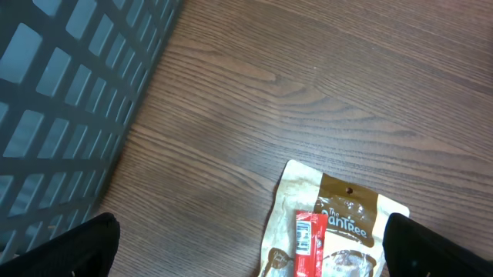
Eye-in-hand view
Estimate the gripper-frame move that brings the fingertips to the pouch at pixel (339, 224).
right 3.9 inches, down 5.0 inches, forward 5.1 inches

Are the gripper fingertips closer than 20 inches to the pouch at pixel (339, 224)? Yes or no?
yes

